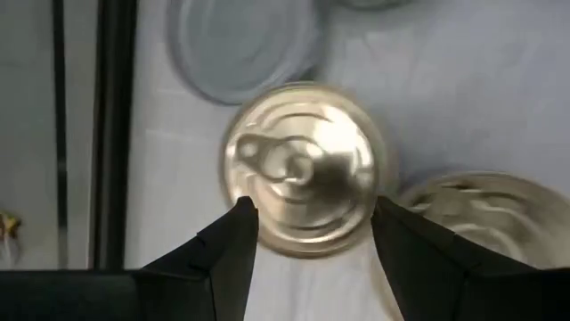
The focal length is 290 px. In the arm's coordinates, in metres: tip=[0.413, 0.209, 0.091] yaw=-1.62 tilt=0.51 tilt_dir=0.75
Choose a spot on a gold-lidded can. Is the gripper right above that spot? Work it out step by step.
Gold-lidded can: at (303, 169)
Where the gripper would land: (326, 206)
Error right in the image ~ -0.010 m
Error up in the image ~ 0.017 m
Image right, in the arm's axes = (cos(yaw), sin(yaw)) = (cos(-1.62), sin(-1.62)) = (-0.049, -0.999)
Image up, in the arm's axes = (-sin(yaw), cos(yaw)) = (0.999, -0.049)
Move = error right * image right + error up * image up = -0.010 * (-0.049, -0.999) + 0.017 * (0.999, -0.049) = (0.017, 0.009) m
Target = tip + move = (0.413, 0.209) + (0.017, 0.009) = (0.430, 0.218) m
Length of the move = sqrt(0.017**2 + 0.009**2) = 0.019 m
Lined up (within 0.02 m)? 0.019 < 0.02, so yes
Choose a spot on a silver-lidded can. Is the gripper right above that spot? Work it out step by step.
Silver-lidded can: at (240, 45)
Where the gripper would land: (326, 206)
Error right in the image ~ -0.049 m
Error up in the image ~ 0.083 m
Image right, in the arm's axes = (cos(yaw), sin(yaw)) = (cos(-1.62), sin(-1.62)) = (-0.049, -0.999)
Image up, in the arm's axes = (-sin(yaw), cos(yaw)) = (0.999, -0.049)
Move = error right * image right + error up * image up = -0.049 * (-0.049, -0.999) + 0.083 * (0.999, -0.049) = (0.085, 0.045) m
Target = tip + move = (0.413, 0.209) + (0.085, 0.045) = (0.498, 0.254) m
Length of the move = sqrt(0.085**2 + 0.045**2) = 0.096 m
Lined up (within 0.02 m)? 0.096 >= 0.02, so no
